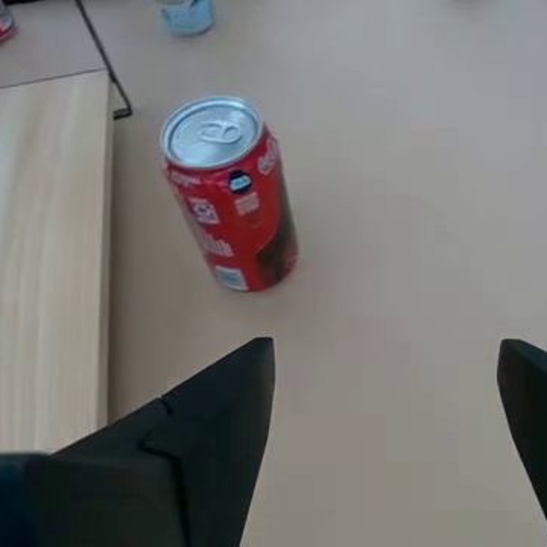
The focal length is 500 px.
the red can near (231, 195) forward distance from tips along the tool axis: 0.16 m.
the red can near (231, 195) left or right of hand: Left.
